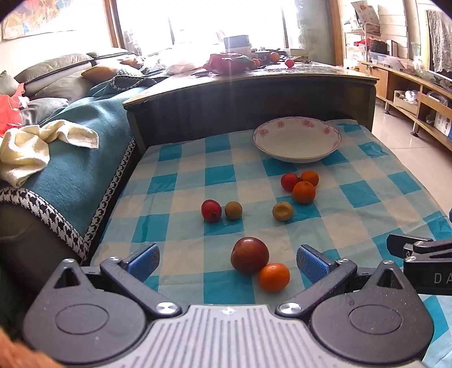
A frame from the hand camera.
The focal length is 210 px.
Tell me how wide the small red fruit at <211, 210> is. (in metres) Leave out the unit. 0.028
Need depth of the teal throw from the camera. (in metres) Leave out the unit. 0.269
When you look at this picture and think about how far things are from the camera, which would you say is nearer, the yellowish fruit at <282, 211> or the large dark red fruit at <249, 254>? large dark red fruit
